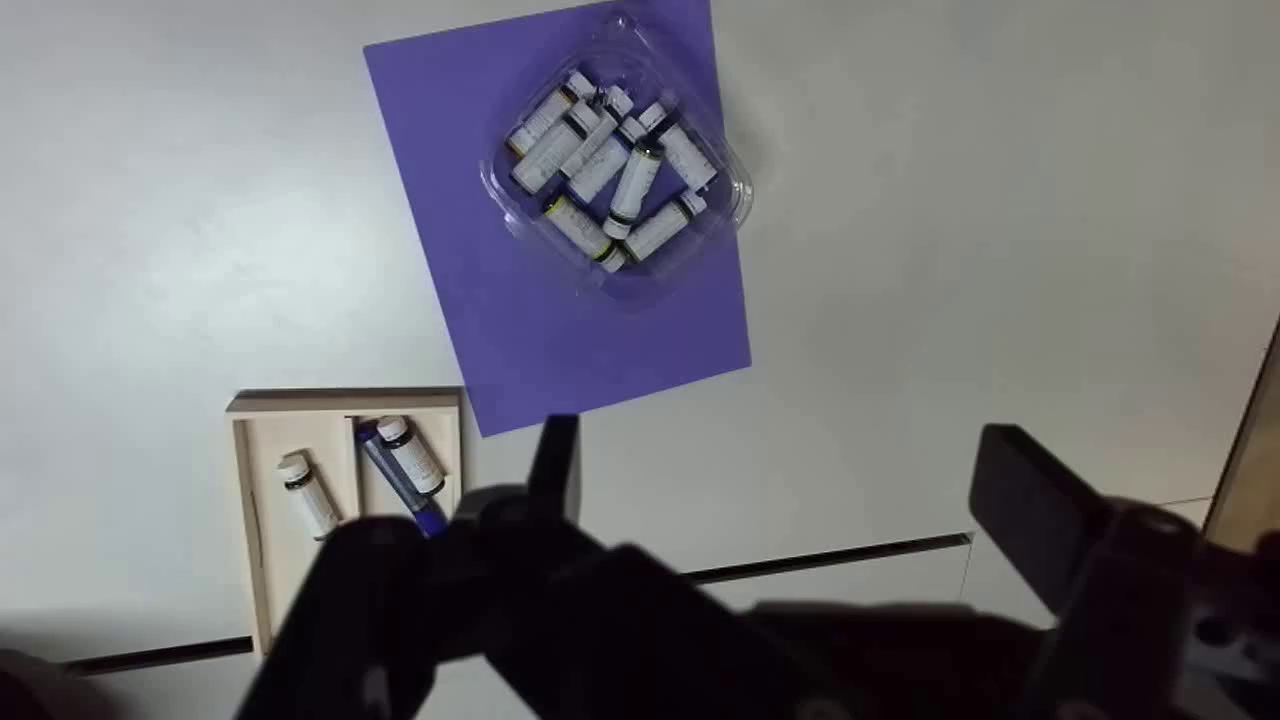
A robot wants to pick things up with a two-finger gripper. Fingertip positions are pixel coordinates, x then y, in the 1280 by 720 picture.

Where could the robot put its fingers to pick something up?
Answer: [[356, 462], [432, 417]]

